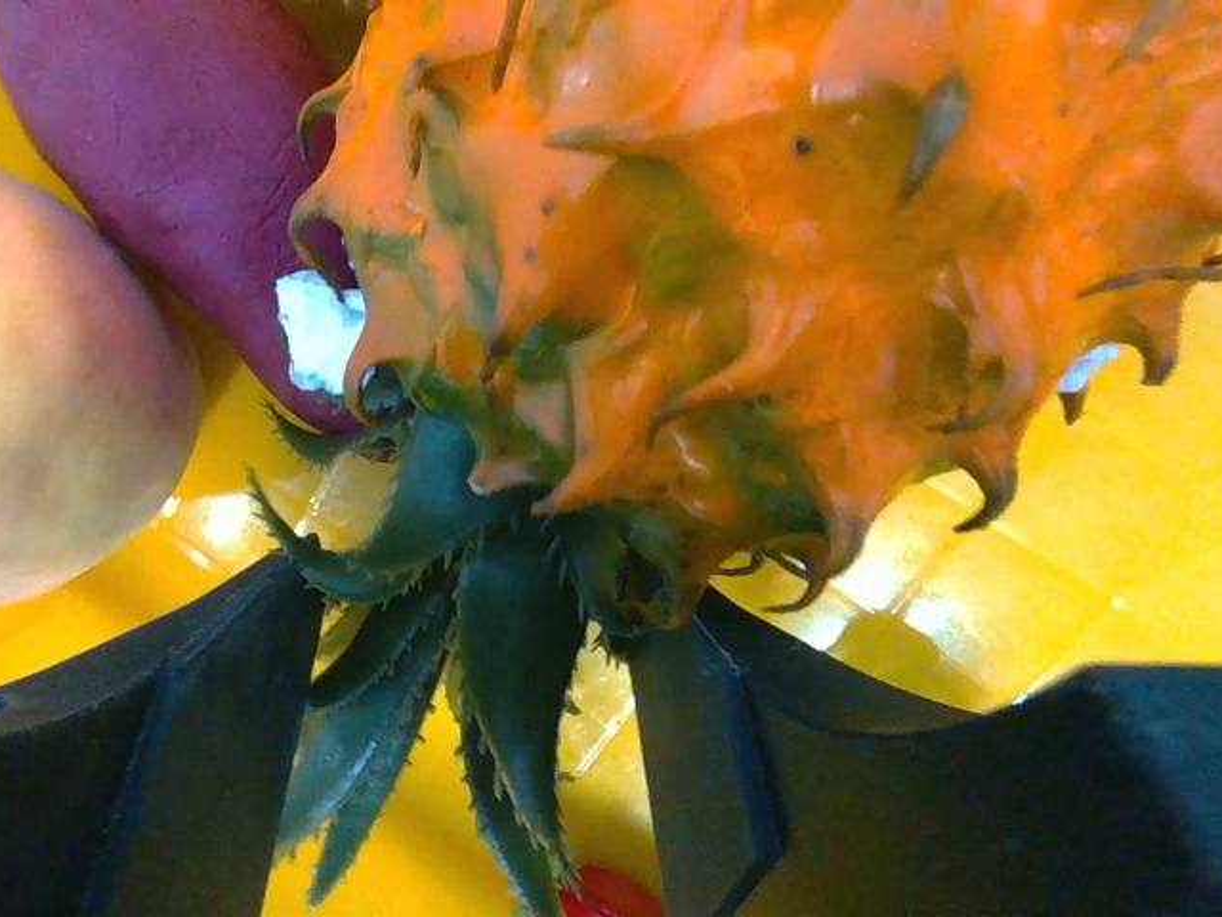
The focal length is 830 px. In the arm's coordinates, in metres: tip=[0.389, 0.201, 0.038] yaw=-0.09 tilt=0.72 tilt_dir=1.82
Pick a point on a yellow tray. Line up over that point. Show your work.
Yellow tray: pixel (1131, 568)
Going straight down, the gripper lands at: (475, 558)
Offset right in the image ≈ 0.112 m
Offset up in the image ≈ 0.000 m
Image right, in the arm's axes = (cos(yaw), sin(yaw)) = (cos(-0.09), sin(-0.09)) = (0.996, -0.090)
Image up, in the arm's axes = (-sin(yaw), cos(yaw)) = (0.090, 0.996)
Move = offset right × image right + offset up × image up = 0.112 × (0.996, -0.090) + 0.000 × (0.090, 0.996) = (0.112, -0.010) m
Target = tip + move = (0.389, 0.201) + (0.112, -0.010) = (0.501, 0.191) m
Distance to move = √(0.112² + (-0.010)²) = 0.112 m
Lined up to begin with (within 0.02 m)? 0.112 ≥ 0.02, so no
